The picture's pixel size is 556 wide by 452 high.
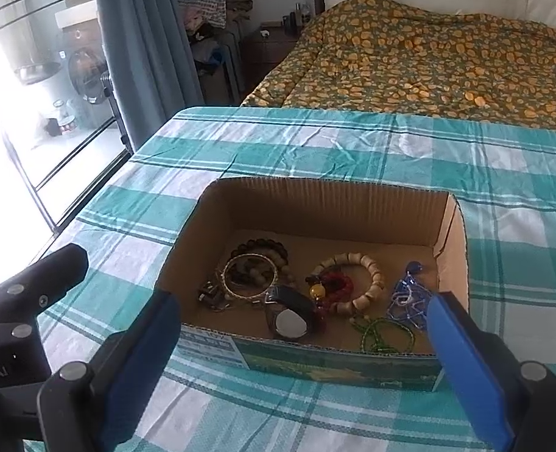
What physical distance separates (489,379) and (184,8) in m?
2.475

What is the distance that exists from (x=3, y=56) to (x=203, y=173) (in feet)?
9.296

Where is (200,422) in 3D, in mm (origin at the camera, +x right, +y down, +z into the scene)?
(-80, 199, 335)

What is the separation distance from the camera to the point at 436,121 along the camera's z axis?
677mm

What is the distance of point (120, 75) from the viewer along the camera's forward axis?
5.539ft

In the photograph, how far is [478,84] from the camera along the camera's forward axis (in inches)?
54.85

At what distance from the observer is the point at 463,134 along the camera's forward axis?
0.628 meters

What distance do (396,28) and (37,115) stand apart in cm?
283.1

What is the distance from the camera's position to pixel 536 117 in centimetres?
115.5

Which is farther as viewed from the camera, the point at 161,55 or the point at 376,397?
the point at 161,55

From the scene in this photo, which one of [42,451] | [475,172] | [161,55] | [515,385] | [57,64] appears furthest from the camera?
[57,64]

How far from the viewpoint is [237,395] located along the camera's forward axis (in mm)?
355

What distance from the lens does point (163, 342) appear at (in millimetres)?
113

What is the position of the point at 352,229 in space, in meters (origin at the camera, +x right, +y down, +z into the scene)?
(0.093, 0.005, 0.466)

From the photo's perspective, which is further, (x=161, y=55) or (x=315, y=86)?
(x=161, y=55)

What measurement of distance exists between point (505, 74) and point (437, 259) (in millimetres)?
1563

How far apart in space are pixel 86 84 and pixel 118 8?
3.105 ft

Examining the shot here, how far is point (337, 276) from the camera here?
42.8 centimetres

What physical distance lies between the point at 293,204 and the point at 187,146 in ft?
1.172

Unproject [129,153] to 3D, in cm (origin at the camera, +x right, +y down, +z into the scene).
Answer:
(-92.5, -43.2, 216.0)

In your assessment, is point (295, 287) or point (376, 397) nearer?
point (376, 397)

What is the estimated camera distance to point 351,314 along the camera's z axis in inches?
15.48

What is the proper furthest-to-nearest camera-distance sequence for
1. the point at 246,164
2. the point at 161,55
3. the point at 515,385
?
the point at 161,55, the point at 246,164, the point at 515,385
